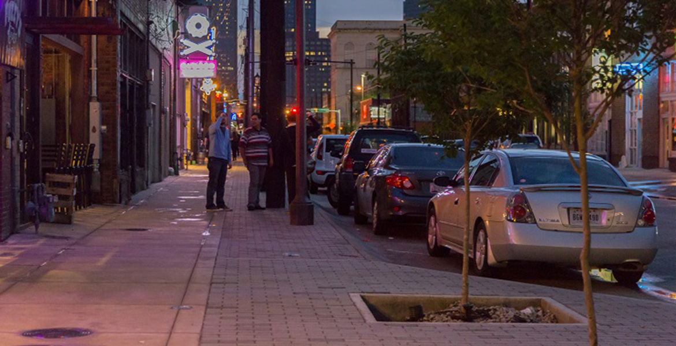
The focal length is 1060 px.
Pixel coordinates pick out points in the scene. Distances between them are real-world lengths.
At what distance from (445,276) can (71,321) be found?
4.43 metres

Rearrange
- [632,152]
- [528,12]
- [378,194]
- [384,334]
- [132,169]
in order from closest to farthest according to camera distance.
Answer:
[528,12]
[384,334]
[378,194]
[132,169]
[632,152]

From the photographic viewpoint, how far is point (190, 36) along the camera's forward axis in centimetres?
4231

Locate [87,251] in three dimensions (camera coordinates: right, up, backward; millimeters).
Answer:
(-3045, -959, -12930)

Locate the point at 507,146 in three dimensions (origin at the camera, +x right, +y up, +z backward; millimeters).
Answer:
(5248, 831, -32906)

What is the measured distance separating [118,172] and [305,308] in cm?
1349

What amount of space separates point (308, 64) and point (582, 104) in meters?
22.1

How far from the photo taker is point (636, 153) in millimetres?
55906

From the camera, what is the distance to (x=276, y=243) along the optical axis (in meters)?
14.6

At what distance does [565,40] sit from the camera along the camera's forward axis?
6117 millimetres

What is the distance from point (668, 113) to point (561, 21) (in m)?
47.7

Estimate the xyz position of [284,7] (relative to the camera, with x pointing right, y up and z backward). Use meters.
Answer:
(-1.14, 3.54, -22.67)

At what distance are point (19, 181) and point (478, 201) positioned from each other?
6508 millimetres

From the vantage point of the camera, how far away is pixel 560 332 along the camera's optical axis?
811 cm

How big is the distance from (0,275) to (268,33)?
12649 millimetres

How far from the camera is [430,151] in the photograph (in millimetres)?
17766

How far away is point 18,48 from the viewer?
13.5 meters

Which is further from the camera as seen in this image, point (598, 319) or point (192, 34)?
point (192, 34)

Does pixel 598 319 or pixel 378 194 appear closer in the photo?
pixel 598 319

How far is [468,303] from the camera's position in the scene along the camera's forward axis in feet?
29.5

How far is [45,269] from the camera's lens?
1116 cm

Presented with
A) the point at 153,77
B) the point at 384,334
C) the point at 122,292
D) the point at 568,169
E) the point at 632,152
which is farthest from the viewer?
the point at 632,152

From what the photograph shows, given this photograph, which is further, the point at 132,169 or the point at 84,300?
the point at 132,169
